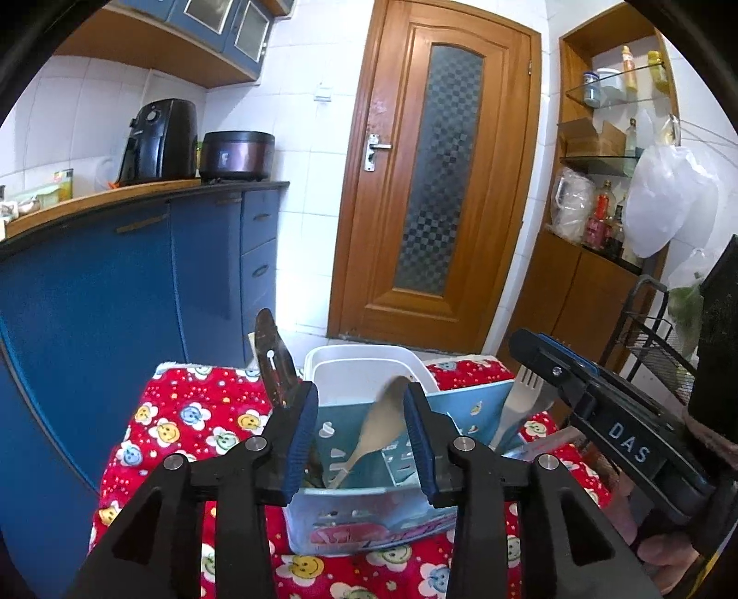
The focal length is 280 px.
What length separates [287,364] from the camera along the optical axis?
149 mm

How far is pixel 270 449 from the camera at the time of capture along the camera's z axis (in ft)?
0.248

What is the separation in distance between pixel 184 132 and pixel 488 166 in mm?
1244

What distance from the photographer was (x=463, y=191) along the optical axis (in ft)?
3.871

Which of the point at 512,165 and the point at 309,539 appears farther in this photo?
the point at 512,165

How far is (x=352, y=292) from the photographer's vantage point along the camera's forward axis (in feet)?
4.683

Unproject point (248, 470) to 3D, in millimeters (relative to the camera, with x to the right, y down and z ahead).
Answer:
(-32, 42, 65)

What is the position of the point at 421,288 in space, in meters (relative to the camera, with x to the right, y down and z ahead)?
(0.291, -0.139, 1.407)

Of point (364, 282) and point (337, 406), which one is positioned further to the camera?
point (364, 282)

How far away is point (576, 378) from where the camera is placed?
0.107 m

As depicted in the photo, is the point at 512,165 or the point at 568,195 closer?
the point at 568,195

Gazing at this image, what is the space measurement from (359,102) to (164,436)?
1.350 meters

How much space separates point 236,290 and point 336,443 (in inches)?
36.54

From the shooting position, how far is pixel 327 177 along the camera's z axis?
1.192 meters

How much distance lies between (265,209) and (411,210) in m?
0.648

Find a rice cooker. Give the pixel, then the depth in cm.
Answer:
[235, 155], 87.3 cm

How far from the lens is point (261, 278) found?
3.956 feet

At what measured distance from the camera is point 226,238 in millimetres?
819
